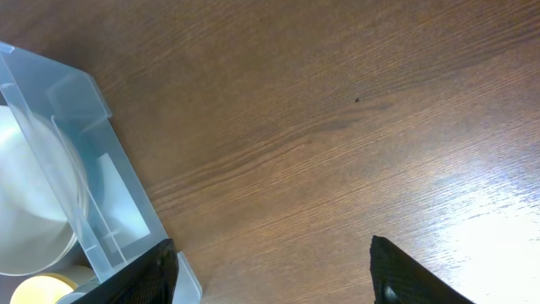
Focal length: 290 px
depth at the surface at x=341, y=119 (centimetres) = 33.0
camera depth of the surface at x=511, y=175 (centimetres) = 30.7
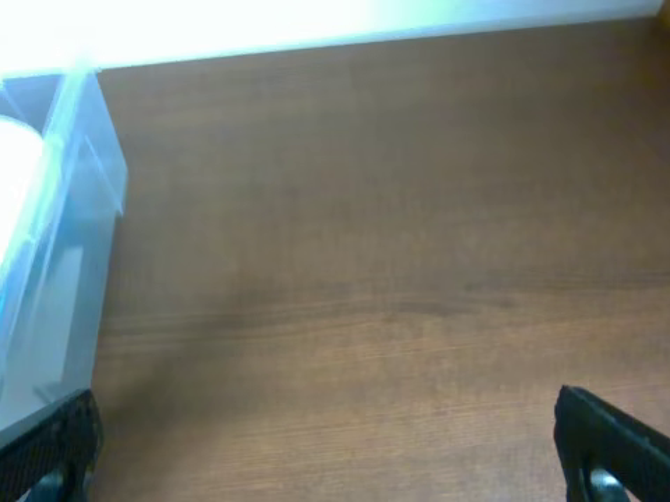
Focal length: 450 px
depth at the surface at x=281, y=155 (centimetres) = 46.4
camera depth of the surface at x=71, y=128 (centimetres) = 29.7
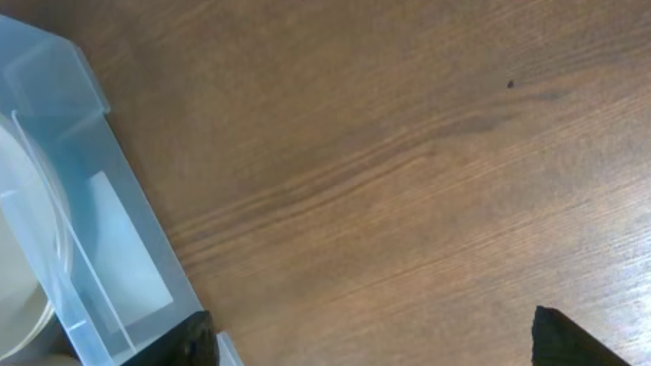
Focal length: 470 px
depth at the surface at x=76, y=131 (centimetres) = 39.2
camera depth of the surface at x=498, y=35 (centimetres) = 31.1
